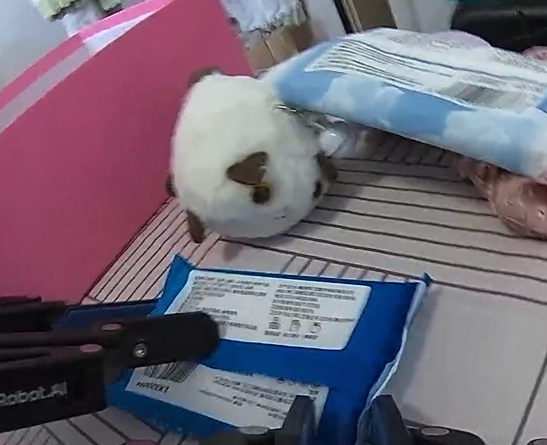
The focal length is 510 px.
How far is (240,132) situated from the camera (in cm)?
23.7

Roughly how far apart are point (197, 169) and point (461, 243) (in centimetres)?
12.4

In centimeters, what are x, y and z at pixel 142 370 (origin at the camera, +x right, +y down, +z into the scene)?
(-5.7, 6.1, 20.9)

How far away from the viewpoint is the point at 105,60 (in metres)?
0.301

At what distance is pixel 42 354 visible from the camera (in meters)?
0.141

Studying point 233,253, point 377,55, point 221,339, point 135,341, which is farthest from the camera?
point 233,253

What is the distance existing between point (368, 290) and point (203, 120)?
0.386ft

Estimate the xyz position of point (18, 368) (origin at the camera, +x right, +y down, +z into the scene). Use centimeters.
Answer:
(-7.1, 3.7, 12.6)

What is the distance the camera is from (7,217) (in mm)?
262

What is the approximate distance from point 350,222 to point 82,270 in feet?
0.545

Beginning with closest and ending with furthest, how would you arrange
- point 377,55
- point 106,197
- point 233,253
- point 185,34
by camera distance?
point 377,55
point 233,253
point 106,197
point 185,34

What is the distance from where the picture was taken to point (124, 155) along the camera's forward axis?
1.051 feet

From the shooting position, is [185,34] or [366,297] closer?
[366,297]

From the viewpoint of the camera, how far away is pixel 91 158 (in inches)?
11.89

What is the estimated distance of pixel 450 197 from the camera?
236 mm

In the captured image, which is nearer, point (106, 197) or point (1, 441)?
point (1, 441)

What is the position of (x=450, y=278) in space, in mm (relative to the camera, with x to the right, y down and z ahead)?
(70, 22, 198)

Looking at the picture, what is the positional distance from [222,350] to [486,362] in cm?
9.9

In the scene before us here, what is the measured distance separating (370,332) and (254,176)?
0.299ft

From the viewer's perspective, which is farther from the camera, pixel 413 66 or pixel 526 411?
pixel 413 66

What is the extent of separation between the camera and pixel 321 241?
250mm

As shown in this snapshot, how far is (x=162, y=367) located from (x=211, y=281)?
0.142 feet

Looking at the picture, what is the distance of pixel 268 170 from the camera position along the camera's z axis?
0.766 feet
